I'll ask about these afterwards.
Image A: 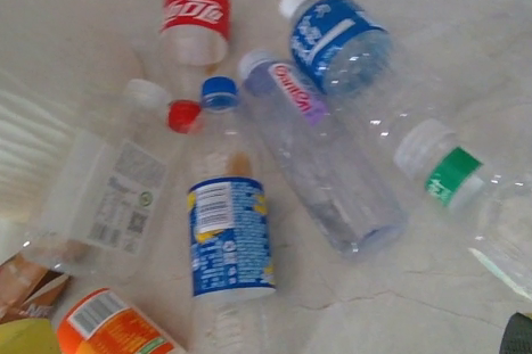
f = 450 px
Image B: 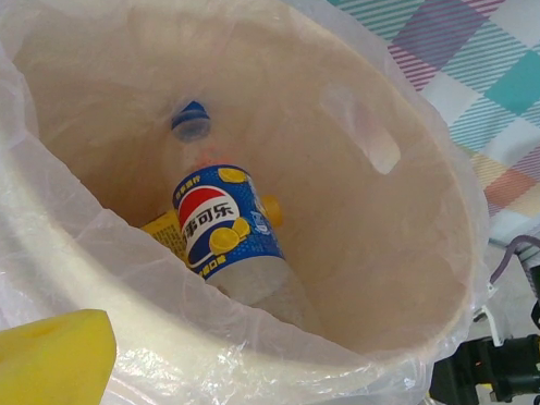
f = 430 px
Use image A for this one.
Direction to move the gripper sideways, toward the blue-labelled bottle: left.
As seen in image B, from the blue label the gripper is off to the right.
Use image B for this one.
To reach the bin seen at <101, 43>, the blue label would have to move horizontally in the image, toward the left.
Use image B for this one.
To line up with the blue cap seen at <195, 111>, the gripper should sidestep left.
